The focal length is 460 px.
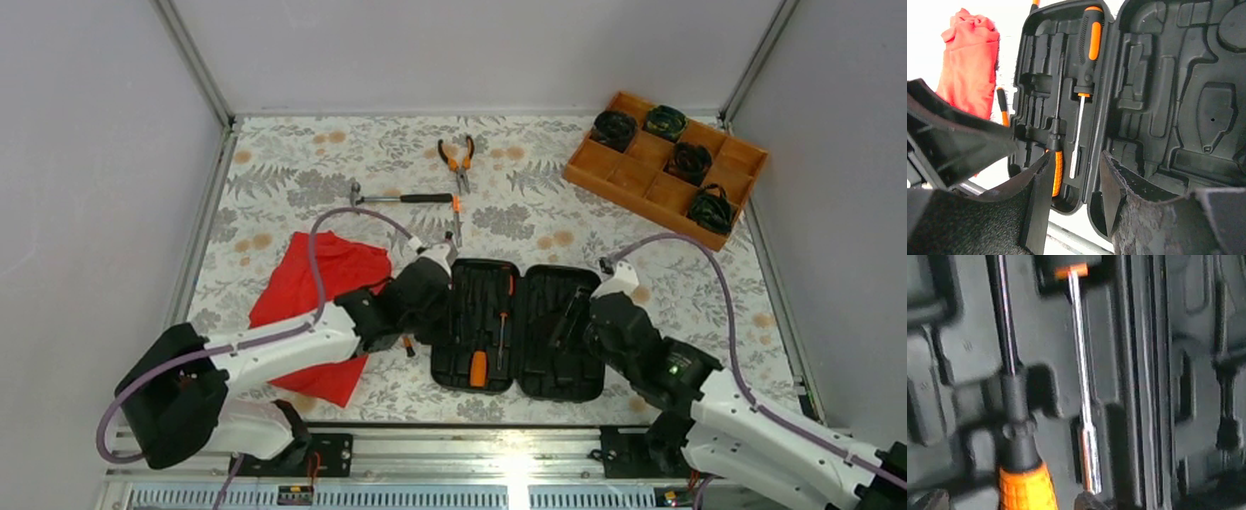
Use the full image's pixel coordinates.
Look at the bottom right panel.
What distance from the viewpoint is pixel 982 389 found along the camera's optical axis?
0.178 m

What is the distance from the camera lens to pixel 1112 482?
225mm

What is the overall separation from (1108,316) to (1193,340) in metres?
0.058

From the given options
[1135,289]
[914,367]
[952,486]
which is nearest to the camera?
[914,367]

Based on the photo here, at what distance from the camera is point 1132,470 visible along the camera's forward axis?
22.2 centimetres

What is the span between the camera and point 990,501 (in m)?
0.183

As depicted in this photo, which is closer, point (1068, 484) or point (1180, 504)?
point (1068, 484)

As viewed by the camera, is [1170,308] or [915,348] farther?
[1170,308]

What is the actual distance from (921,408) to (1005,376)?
0.116 feet

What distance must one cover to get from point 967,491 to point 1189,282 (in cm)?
13.9

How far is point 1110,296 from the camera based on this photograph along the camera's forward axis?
204 millimetres

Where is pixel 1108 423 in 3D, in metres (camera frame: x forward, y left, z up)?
(0.222, -0.015, -0.020)

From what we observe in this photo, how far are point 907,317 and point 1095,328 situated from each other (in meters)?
0.079

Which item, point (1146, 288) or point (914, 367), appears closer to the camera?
point (914, 367)

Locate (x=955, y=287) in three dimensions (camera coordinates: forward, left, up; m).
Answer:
(0.163, 0.043, 0.034)

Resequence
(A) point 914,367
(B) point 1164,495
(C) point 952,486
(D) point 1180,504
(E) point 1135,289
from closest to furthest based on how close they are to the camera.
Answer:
(A) point 914,367, (C) point 952,486, (E) point 1135,289, (B) point 1164,495, (D) point 1180,504

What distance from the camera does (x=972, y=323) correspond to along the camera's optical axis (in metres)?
0.167

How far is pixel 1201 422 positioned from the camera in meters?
0.247

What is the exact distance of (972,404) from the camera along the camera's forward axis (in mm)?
179

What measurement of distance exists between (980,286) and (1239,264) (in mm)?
145

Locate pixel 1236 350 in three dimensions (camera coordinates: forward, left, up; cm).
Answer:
(26.6, -8.7, 1.6)

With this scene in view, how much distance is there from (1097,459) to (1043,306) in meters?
0.076

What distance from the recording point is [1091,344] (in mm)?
202
